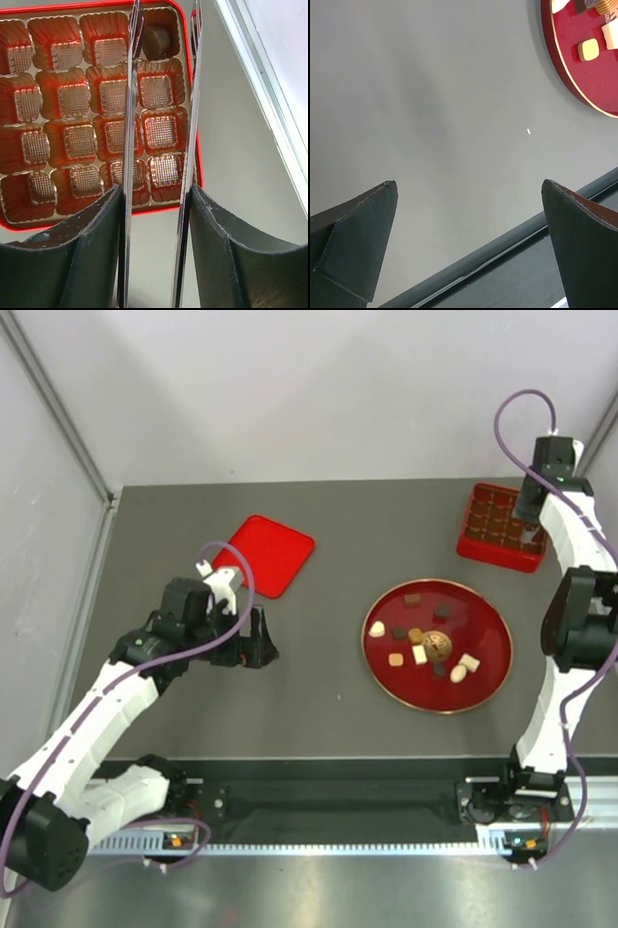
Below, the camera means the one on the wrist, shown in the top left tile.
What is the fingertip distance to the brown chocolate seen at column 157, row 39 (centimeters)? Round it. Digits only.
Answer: 15
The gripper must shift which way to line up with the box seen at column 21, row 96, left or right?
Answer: left
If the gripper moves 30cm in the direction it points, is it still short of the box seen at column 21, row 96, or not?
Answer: No
